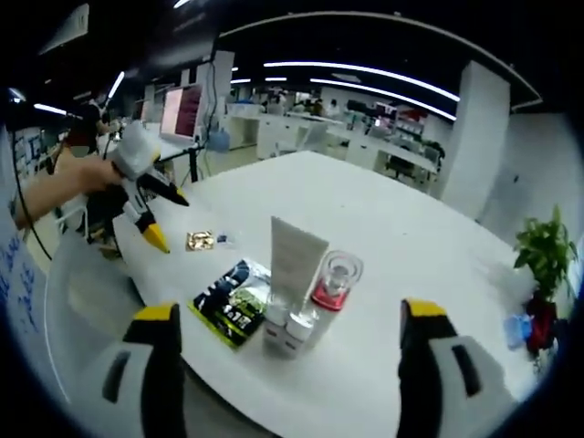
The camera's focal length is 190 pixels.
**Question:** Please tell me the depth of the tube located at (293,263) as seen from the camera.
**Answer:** Around 18.7cm.

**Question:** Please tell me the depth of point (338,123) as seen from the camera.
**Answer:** Around 420.8cm.

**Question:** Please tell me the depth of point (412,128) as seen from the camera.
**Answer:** Around 377.3cm.

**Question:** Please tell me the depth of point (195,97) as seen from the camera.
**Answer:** Around 53.2cm.

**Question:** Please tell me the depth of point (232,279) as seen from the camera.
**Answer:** Around 32.7cm.

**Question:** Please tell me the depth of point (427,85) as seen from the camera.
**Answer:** Around 273.5cm.

